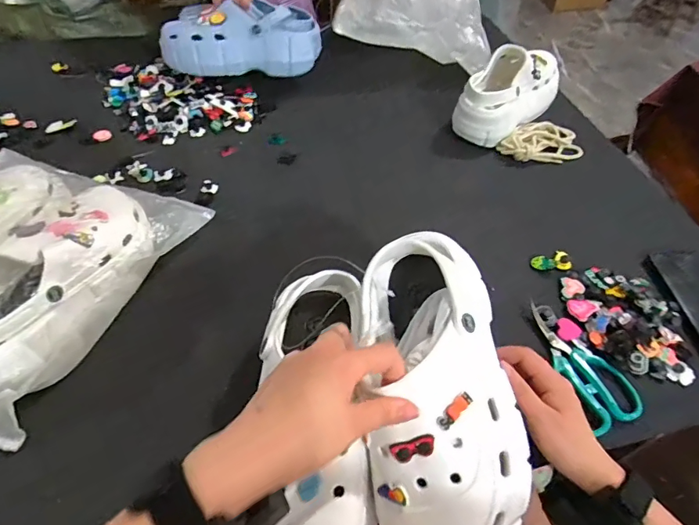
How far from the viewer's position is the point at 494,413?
342mm

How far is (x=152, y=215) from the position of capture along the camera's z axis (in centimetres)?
57.0

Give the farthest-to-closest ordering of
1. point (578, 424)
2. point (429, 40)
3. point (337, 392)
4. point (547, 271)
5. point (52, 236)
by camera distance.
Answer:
point (429, 40) > point (547, 271) > point (52, 236) > point (578, 424) > point (337, 392)

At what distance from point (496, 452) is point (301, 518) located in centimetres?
14.9

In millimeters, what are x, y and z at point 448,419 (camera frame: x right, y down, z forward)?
(72, 112, 326)

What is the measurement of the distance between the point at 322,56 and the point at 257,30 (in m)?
0.162

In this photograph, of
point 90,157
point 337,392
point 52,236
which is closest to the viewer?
point 337,392

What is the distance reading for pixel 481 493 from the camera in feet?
1.060

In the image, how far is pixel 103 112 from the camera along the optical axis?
789 millimetres

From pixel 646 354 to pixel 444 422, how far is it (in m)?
0.302

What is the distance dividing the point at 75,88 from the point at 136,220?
0.460 metres

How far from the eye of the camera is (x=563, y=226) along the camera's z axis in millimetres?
686

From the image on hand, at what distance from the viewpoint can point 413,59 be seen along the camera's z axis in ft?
2.756

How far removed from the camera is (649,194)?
624 mm

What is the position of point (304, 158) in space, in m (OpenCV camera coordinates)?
(-0.071, -0.167, 0.724)

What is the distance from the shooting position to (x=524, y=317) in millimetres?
518

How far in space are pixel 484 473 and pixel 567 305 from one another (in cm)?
28.0

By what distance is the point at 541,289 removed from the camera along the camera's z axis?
1.805ft

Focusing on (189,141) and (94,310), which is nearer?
(94,310)

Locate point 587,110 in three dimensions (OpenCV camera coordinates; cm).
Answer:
(122.7, -78.1, 224.4)

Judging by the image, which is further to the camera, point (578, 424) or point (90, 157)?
point (90, 157)

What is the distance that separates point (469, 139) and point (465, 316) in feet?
1.487

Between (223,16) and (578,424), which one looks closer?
(578,424)
